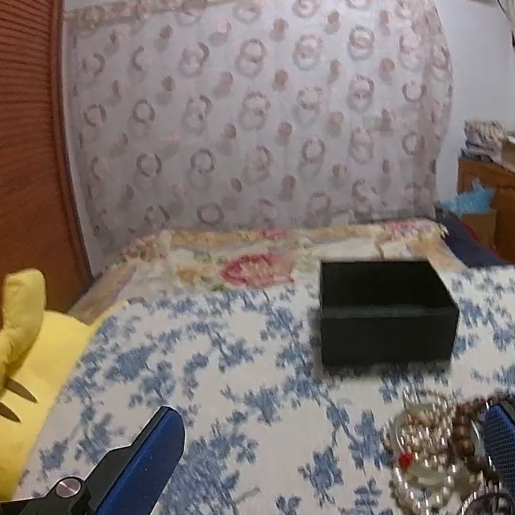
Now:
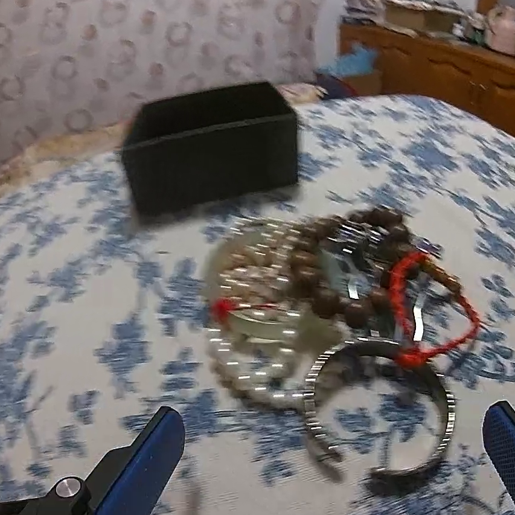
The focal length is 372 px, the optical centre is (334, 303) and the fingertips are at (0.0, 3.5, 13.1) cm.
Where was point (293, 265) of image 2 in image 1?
[455, 437]
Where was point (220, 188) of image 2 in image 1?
[393, 356]
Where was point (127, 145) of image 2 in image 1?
[323, 311]
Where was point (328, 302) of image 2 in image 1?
[477, 464]
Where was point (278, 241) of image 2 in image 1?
[442, 414]
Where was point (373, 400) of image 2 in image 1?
out of view
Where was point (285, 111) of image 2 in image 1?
[449, 302]
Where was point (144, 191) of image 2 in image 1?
[331, 348]
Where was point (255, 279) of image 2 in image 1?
[424, 439]
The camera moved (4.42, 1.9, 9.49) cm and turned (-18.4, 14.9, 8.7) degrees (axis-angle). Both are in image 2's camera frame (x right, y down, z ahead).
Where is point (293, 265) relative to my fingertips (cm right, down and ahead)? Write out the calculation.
Match in image 1: (455, 437)
Lens distortion: too large to triangulate
Estimated depth ≈ 17.1 cm
Right of the camera = (x − centre x) × depth ÷ focal length = (293 − 334) × 17.1 ÷ 372 = -1.9 cm
Down from the camera = (y − centre y) × depth ÷ focal length = (265 − 303) × 17.1 ÷ 372 = -1.7 cm
Offset = (right, down, depth) − fingertips = (-1.9, -1.7, 17.1) − (0.0, 3.5, 13.1) = (-1.9, -5.2, 4.0) cm
Between the fingers? no
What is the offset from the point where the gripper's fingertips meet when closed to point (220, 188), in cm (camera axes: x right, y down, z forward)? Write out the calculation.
Match in image 1: (393, 356)
Lens distortion: too large to triangulate
Estimated depth ≈ 25.1 cm
Right of the camera ≈ -8.3 cm
Down from the camera ≈ -8.3 cm
Offset = (right, down, depth) − fingertips = (-8.3, -8.3, 25.1) − (0.0, 3.5, 13.1) = (-8.3, -11.8, 12.0) cm
Between the fingers? no
